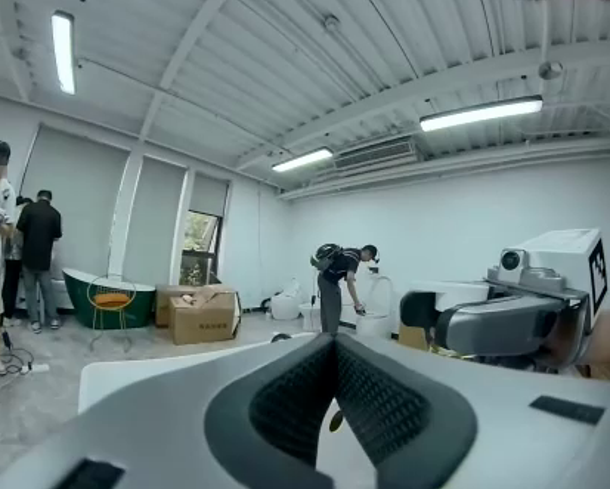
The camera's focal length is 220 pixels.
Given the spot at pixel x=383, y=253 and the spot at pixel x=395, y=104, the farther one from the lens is the spot at pixel x=383, y=253.
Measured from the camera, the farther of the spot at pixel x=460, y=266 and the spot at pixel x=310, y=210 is the spot at pixel x=310, y=210.
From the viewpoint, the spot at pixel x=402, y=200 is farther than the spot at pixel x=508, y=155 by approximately 1.46 m.
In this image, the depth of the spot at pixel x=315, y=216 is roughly 4.76 m.
